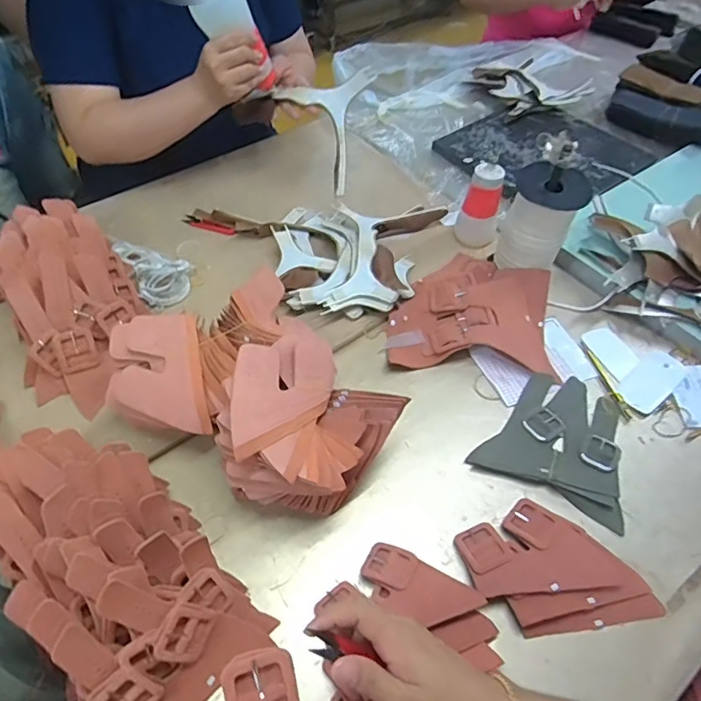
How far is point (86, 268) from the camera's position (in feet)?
2.194

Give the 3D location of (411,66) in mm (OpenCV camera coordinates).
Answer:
(162, -774, 1479)

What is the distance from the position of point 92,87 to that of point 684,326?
0.961 meters

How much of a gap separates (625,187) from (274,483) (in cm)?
80.8

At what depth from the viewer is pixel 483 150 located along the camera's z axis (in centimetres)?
102.8

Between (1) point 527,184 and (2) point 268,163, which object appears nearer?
(1) point 527,184

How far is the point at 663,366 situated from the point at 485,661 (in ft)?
1.542

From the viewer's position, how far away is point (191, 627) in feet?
1.503

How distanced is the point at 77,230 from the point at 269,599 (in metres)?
0.555

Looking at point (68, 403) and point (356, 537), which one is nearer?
point (356, 537)

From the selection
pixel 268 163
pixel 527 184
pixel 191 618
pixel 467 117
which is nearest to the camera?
pixel 191 618

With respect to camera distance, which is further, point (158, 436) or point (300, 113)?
point (300, 113)

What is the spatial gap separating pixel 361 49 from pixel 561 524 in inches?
53.46

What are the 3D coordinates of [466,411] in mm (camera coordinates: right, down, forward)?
(150, 80, 695)

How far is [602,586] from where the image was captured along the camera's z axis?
54.9 centimetres

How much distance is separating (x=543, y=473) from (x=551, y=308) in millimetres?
273

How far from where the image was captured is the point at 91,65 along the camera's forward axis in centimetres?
86.9

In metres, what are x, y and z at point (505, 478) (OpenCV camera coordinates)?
(0.183, 0.153, 0.635)

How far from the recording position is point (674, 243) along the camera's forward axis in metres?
0.803

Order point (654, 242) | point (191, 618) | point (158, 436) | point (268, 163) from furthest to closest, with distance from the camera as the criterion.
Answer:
point (268, 163)
point (654, 242)
point (158, 436)
point (191, 618)

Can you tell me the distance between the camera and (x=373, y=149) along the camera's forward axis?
1.062 meters

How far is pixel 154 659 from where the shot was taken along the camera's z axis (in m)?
0.443

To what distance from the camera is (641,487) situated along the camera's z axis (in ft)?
2.075
